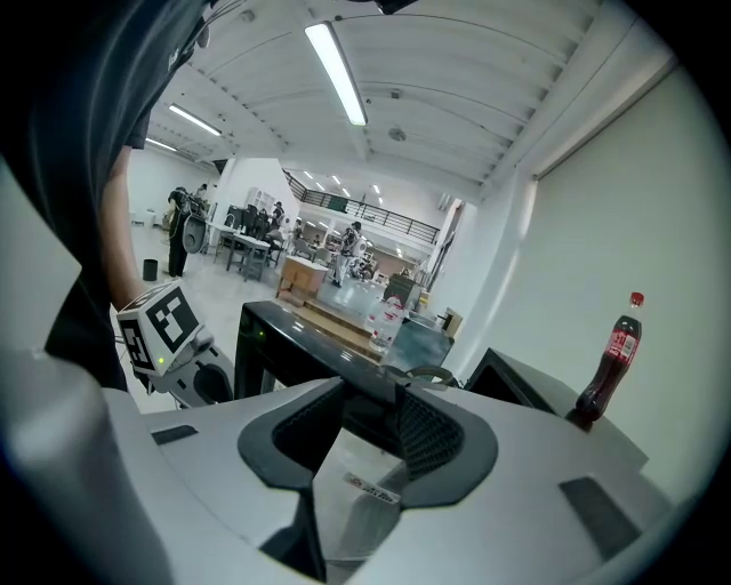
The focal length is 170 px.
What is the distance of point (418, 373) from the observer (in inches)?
50.93

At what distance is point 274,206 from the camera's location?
3652 millimetres

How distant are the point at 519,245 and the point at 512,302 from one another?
21.34 inches

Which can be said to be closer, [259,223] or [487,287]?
[487,287]

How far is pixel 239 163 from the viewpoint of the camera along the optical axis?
271.5cm

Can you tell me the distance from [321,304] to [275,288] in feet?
3.116

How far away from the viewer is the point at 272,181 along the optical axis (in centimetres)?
352.3

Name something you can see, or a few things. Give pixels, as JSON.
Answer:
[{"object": "dark door", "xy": [307, 337]}]

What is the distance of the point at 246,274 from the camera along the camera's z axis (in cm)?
263.2

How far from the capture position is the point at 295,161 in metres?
2.660

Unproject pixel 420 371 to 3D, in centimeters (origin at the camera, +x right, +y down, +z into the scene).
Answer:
(42.8, 60.4, 128.4)

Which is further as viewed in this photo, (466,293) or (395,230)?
(395,230)

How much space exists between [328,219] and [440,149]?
317.7 centimetres

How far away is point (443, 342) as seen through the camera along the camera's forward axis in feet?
4.650

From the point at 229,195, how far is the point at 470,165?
178.40 inches

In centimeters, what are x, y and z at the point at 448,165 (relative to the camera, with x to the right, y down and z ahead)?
(117.3, -190.4, 201.1)

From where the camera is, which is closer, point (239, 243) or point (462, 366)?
point (462, 366)

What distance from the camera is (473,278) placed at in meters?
1.573
